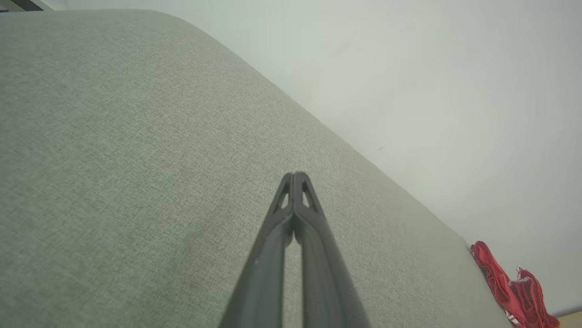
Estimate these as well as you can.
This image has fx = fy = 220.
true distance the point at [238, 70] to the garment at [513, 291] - 74.7 cm
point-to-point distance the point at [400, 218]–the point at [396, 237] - 6.3 cm
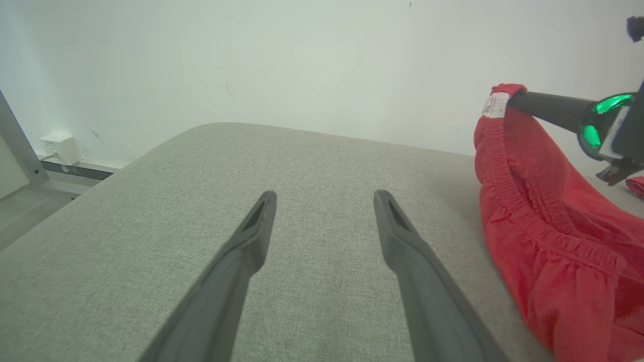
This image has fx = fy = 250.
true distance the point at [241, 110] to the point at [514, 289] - 66.0 cm
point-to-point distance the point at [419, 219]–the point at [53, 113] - 110.0 cm
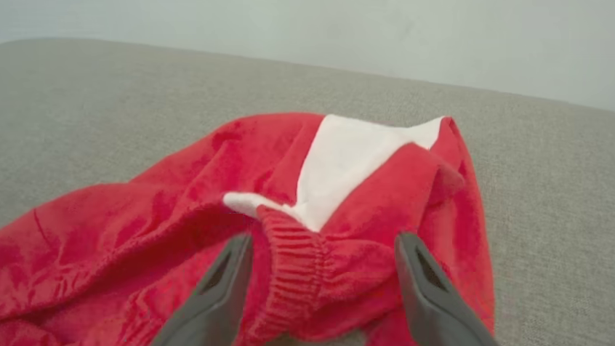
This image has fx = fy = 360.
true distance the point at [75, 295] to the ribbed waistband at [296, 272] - 10.5 cm
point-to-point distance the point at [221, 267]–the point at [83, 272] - 9.4 cm
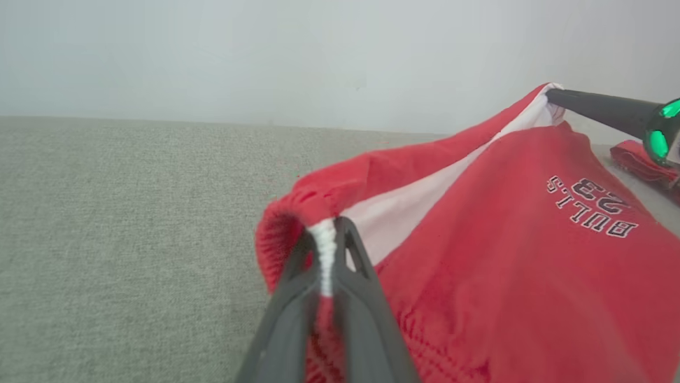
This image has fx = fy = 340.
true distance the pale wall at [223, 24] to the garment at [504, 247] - 37.3 cm
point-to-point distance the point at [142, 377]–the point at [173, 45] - 37.8 cm
